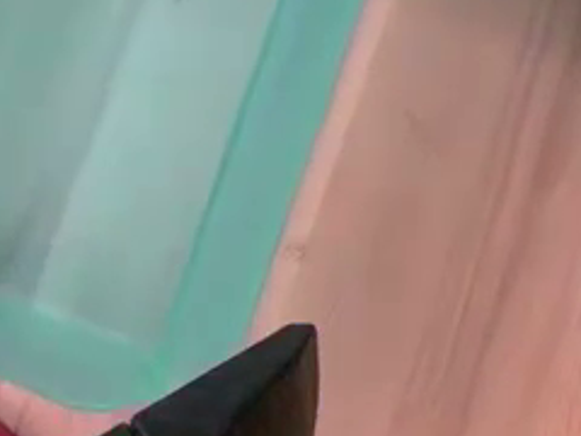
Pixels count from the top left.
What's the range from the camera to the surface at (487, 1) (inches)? roughly 10.2in
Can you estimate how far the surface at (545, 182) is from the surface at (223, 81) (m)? roughly 0.118m
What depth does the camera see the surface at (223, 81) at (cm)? roughly 28.6cm
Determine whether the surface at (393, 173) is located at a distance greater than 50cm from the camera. no
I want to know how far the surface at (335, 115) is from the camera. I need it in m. roughly 0.270m
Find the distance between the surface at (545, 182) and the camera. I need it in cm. roughly 24.3cm
